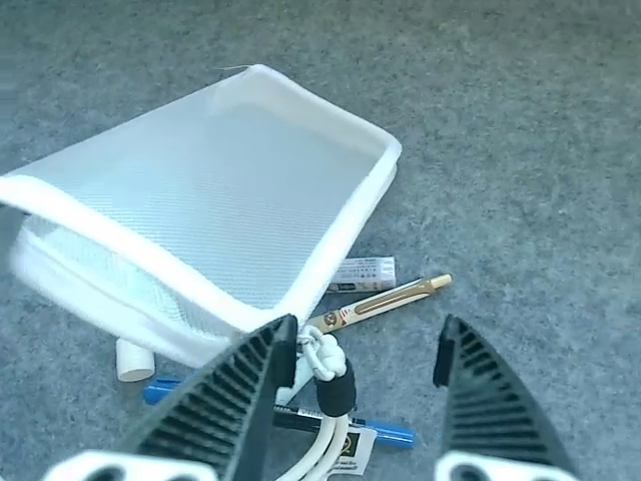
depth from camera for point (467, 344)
Around 11.1 cm
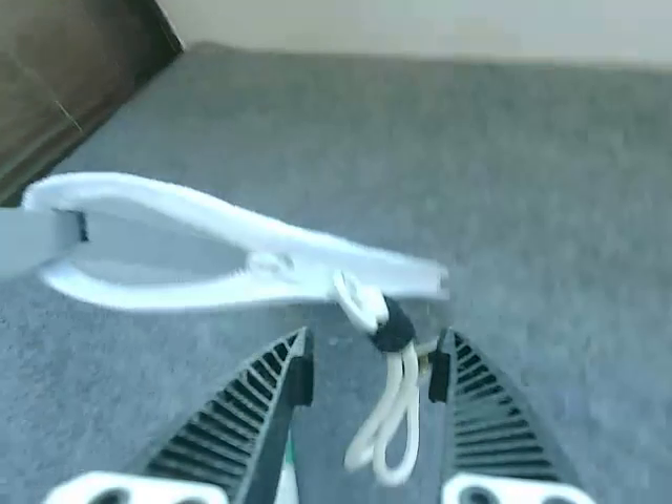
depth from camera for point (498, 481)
Around 7.6 cm
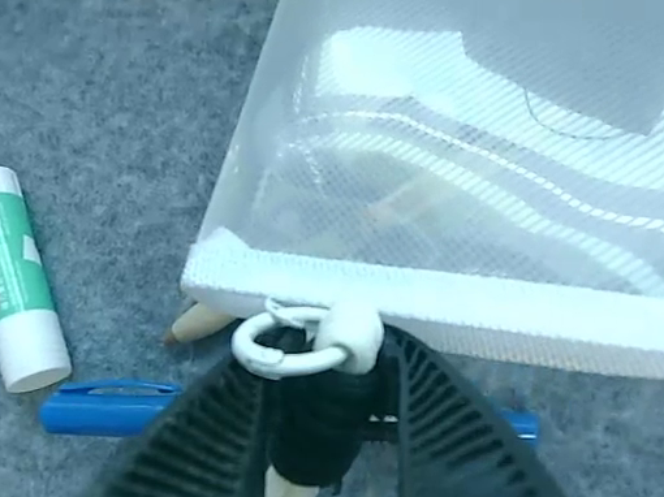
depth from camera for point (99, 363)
Around 20.5 cm
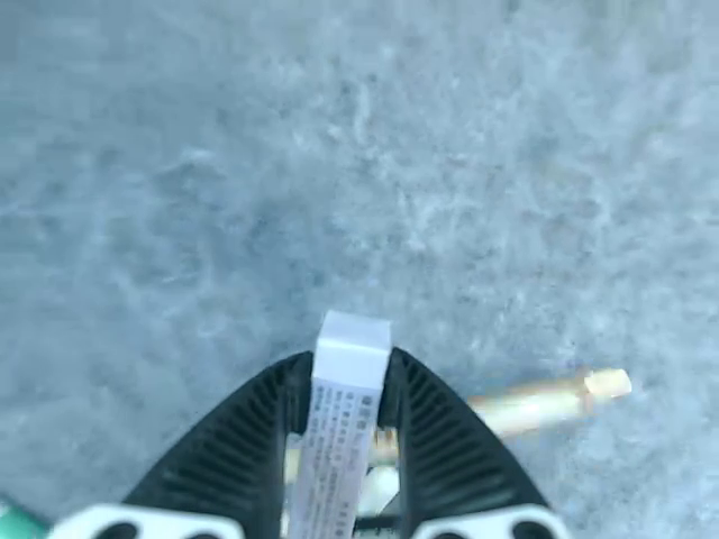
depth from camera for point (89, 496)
Around 17.5 cm
